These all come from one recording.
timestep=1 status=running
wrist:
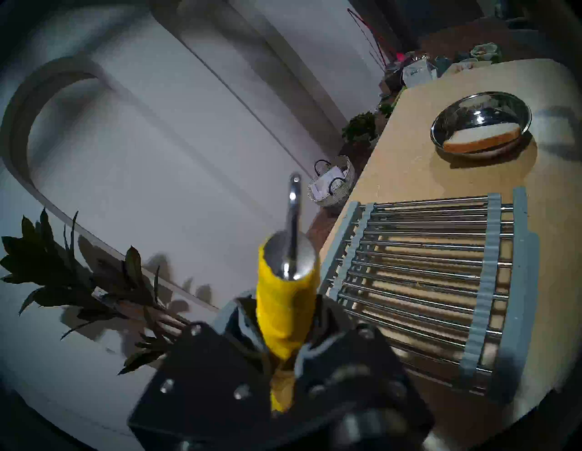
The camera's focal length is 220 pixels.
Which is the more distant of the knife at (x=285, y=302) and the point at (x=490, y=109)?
the point at (x=490, y=109)
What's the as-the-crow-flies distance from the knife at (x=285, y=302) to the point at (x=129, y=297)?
around 1.35 m
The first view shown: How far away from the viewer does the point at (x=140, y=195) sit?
around 1.35 m
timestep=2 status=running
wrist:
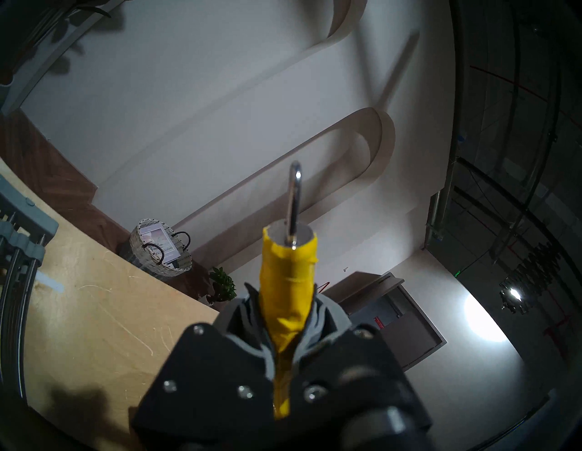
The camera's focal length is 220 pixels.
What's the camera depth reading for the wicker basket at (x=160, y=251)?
around 1.14 m
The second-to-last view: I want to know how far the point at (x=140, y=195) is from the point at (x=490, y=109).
around 1.68 m
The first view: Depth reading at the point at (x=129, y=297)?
around 1.07 m
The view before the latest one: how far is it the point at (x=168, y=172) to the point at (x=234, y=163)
around 0.45 m
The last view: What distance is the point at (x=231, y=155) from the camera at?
around 1.44 m
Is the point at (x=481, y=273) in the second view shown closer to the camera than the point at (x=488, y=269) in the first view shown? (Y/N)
N
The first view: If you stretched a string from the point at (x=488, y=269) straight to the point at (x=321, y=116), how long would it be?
around 2.32 m
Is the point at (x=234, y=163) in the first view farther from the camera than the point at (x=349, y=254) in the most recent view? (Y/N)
N
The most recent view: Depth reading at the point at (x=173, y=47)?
around 1.07 m
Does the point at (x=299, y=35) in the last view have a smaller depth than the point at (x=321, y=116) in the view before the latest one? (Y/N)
Y
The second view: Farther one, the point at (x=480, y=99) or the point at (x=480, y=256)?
the point at (x=480, y=256)
